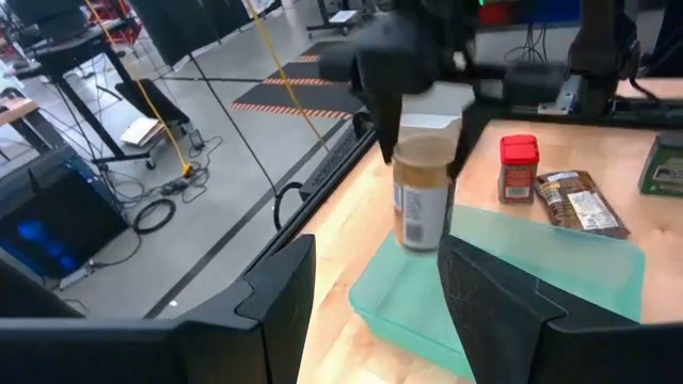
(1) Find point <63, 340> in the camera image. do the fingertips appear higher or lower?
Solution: The fingertips are higher in the camera image.
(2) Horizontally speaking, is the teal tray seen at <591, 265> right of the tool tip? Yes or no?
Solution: yes
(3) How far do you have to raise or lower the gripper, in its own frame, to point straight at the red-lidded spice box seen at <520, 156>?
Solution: The up/down offset of the red-lidded spice box seen at <520, 156> from the tool axis, in the end effector's frame, is 5.3 cm down.
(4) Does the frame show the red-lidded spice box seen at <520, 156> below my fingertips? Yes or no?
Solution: No.
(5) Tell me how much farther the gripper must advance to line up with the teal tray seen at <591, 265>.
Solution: 23.8 cm more.
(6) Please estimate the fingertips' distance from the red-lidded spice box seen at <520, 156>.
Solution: About 42.6 cm from the red-lidded spice box seen at <520, 156>.
